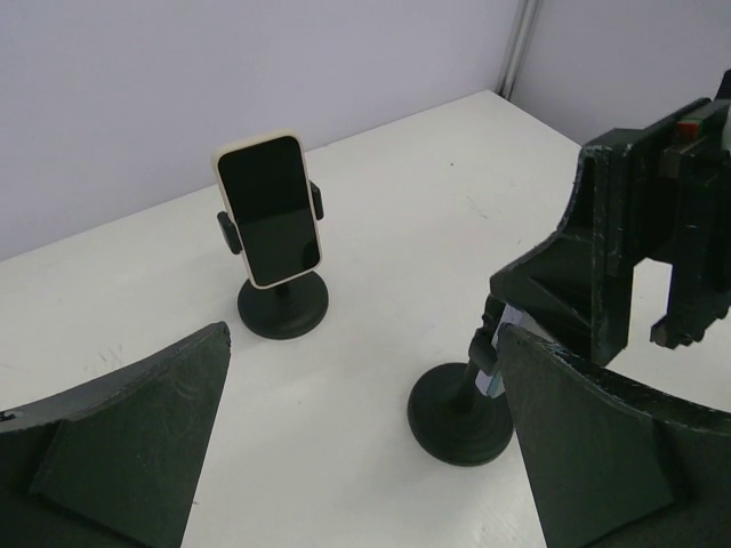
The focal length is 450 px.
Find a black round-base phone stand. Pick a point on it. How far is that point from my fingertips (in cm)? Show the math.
Where the fingertips would meet: pixel (363, 332), depth ~ 14.9 cm
Black round-base phone stand: pixel (280, 313), depth ~ 53.9 cm
Ahead = object depth - fingertip depth = 53.9 - 14.9 = 39.0 cm
Right of the fingertips ~ -10.4 cm
Down from the fingertips ~ 2.2 cm
Straight-line distance = sqrt(ahead**2 + right**2 + down**2) = sqrt(39.0**2 + (-10.4)**2 + 2.2**2) = 40.4 cm
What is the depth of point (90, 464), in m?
0.076
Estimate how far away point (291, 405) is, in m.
0.484
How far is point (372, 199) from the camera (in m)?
0.704
